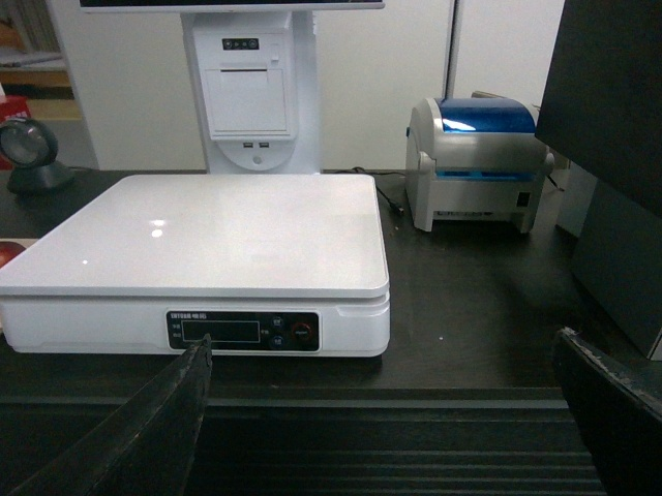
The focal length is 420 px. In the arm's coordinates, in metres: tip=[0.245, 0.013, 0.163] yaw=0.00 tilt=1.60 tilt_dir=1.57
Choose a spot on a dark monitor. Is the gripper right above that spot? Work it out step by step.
Dark monitor: pixel (610, 156)
Where the gripper would land: below the picture
Gap right in the picture ≈ 0.224 m
Gap up in the picture ≈ 0.289 m
Picture right, in the arm's axes = (cos(yaw), sin(yaw)) = (cos(0.00), sin(0.00)) = (1.000, 0.000)
Picture up, in the arm's axes = (-sin(yaw), cos(yaw)) = (0.000, 1.000)
Move = gap right × picture right + gap up × picture up = 0.224 × (1.000, 0.000) + 0.289 × (0.000, 1.000) = (0.224, 0.289) m
Target = tip + move = (0.245, 0.013) + (0.224, 0.289) = (0.469, 0.302) m
Distance to move = √(0.224² + 0.289²) = 0.366 m
Lined up (within 0.02 m)? 0.366 ≥ 0.02, so no
